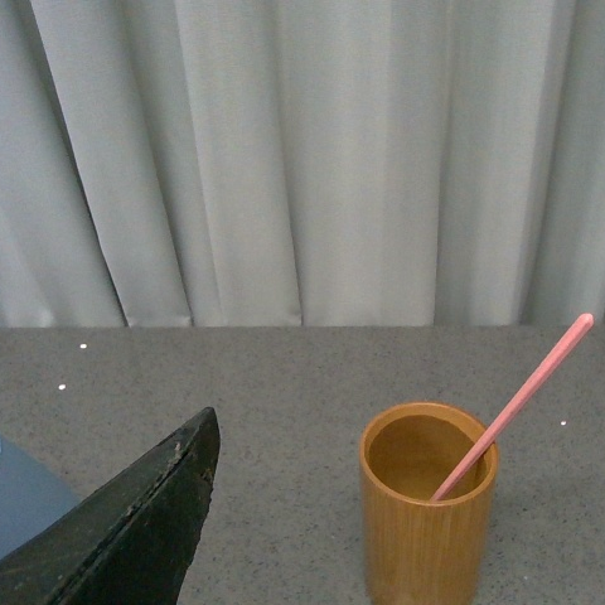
**How does the arm need to move the fingertips, in the gripper frame, to reach the cup at column 422, row 545 (mm)?**
19 mm to the right, 189 mm down and 103 mm forward

